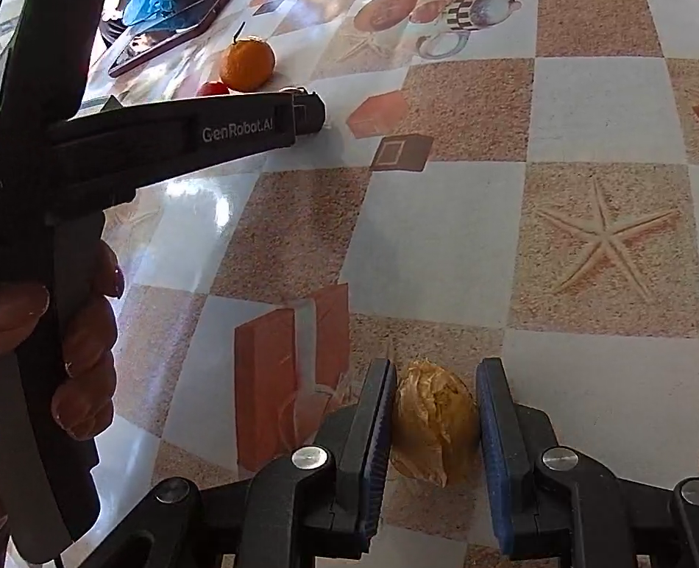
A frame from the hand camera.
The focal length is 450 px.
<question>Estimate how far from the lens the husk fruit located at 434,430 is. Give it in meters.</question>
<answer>0.10</answer>
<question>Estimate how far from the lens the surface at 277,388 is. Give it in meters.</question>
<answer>0.16</answer>
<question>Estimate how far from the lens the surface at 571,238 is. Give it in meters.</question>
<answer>0.13</answer>
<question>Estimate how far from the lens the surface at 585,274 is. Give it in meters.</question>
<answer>0.13</answer>
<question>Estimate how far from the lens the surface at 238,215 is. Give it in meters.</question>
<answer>0.21</answer>
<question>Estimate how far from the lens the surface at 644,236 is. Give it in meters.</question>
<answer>0.12</answer>
